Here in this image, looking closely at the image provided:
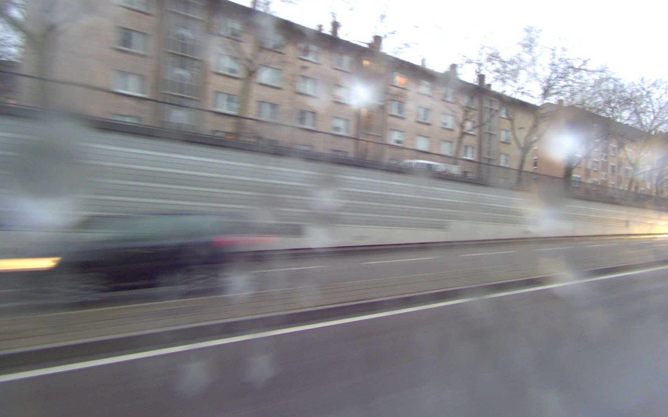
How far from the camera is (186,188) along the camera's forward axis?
494 inches

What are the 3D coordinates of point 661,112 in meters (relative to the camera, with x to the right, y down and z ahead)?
(36.36, -10.26, 39.88)

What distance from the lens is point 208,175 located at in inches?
509

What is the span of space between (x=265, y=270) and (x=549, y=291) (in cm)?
552

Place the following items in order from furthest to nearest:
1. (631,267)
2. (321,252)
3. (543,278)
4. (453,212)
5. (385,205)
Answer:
(453,212)
(385,205)
(321,252)
(631,267)
(543,278)

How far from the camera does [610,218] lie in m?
27.6

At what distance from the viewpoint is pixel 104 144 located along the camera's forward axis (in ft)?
37.3

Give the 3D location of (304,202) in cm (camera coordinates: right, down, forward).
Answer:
(-120, -25, 1476)

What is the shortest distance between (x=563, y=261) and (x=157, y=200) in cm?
1200

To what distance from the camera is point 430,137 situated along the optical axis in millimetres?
37175

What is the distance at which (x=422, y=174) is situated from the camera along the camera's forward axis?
17.9 metres

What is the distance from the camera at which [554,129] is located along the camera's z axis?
51.0 m

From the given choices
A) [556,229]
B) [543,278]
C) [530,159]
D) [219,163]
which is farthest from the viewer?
[530,159]

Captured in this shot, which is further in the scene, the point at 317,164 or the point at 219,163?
the point at 317,164

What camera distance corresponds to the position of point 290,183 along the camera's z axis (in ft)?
47.4

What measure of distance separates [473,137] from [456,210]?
79.6ft

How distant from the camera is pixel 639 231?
98.2 ft

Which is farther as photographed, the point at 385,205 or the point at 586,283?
the point at 385,205

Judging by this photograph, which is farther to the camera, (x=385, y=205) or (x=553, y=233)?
(x=553, y=233)

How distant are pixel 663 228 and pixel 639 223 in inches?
194

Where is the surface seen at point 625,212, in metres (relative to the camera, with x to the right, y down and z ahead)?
(23.32, 0.30, 28.78)

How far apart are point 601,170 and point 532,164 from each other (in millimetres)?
11243

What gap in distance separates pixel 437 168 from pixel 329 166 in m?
6.16
